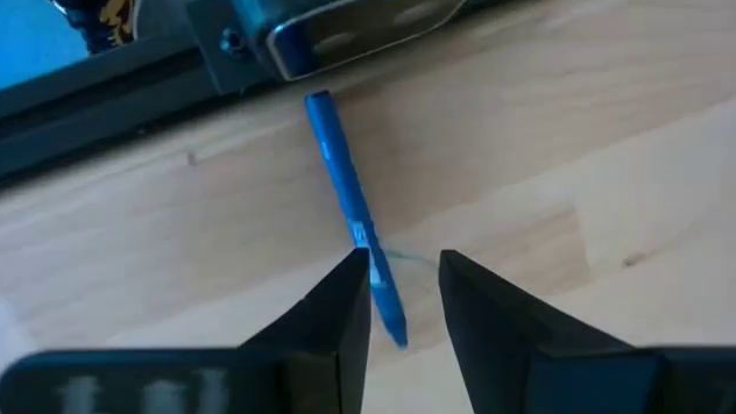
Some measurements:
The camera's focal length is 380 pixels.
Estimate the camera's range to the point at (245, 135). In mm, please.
approximately 107 mm

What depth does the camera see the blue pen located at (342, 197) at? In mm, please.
approximately 111 mm

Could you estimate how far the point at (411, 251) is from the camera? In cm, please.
approximately 12.3 cm

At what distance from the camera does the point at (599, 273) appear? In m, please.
approximately 0.135 m

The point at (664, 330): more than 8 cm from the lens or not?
yes

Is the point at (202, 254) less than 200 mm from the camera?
yes

